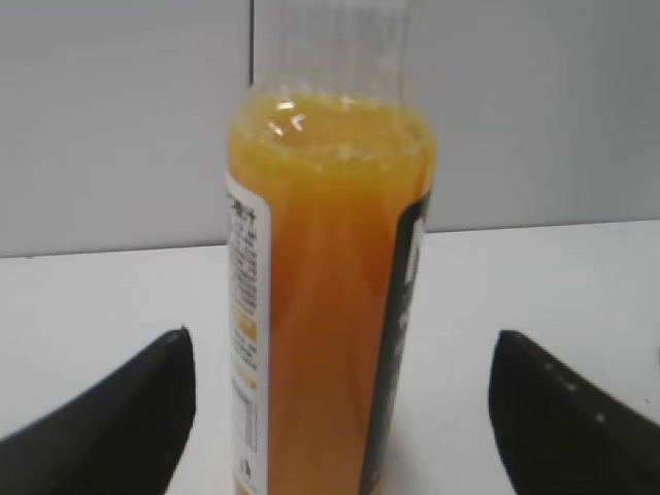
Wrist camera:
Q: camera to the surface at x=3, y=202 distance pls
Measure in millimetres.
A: 271 mm.
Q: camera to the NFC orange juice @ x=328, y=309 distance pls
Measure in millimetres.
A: 120 mm.
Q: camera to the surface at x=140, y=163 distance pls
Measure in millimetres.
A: 278 mm.
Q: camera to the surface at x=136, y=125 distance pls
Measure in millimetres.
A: 269 mm.
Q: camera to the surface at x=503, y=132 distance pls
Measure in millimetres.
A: 324 mm.
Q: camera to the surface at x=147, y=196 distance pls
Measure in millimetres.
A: 288 mm.
